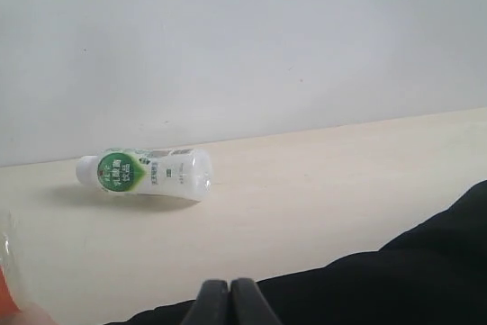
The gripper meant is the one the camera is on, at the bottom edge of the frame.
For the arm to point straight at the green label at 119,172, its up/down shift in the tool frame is 8.8 centimeters down.
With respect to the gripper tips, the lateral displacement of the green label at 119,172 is 11.9 centimeters left.
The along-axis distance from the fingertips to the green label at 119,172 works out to 39.1 centimeters.
